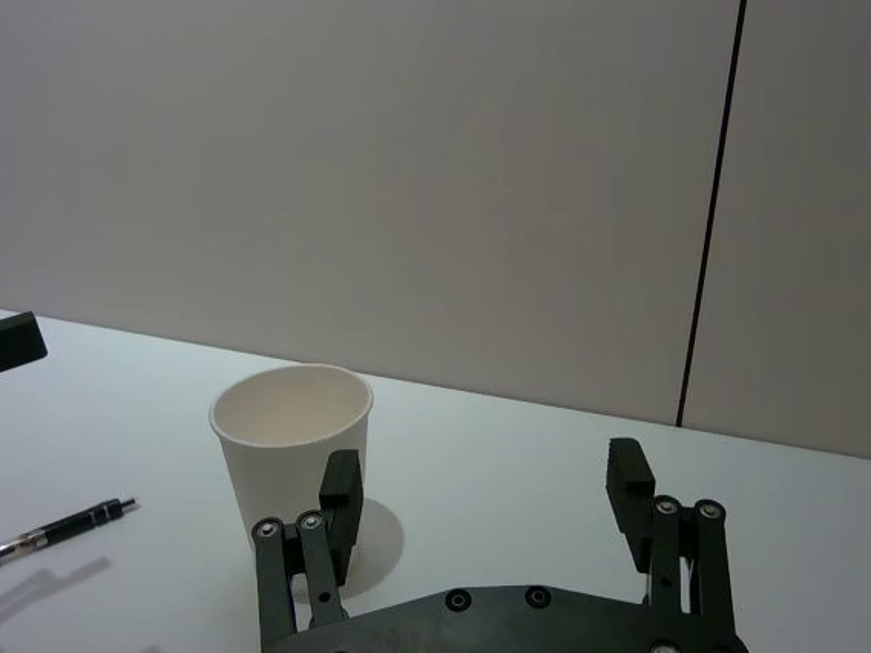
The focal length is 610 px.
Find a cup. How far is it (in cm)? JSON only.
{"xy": [292, 448], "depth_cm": 30.7}
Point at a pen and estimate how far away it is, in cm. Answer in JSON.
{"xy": [52, 534], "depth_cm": 38.9}
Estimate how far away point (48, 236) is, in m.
0.675
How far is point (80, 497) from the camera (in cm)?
43.0
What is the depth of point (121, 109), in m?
0.589
